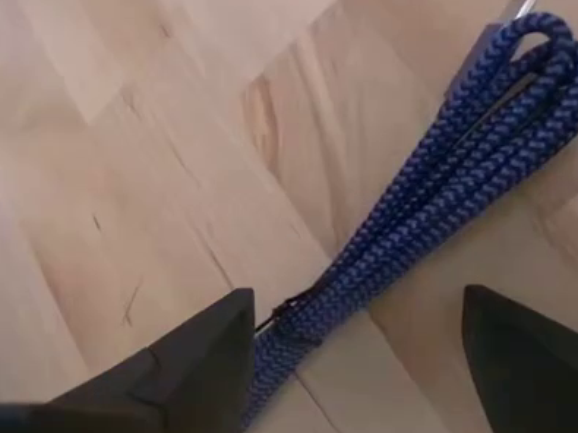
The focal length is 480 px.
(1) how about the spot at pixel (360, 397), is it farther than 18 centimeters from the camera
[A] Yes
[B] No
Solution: B
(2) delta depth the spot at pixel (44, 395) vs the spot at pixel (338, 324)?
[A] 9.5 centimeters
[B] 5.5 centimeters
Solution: B
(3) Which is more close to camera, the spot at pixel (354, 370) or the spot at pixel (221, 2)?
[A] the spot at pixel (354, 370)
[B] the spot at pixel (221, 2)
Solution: A
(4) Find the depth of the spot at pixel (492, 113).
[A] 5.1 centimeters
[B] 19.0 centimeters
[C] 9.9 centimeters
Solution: C
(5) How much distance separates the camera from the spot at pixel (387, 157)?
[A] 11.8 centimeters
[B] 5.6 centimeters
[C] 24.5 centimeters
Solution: A
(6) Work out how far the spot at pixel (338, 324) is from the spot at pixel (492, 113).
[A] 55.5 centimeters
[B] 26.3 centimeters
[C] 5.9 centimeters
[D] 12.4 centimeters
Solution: C
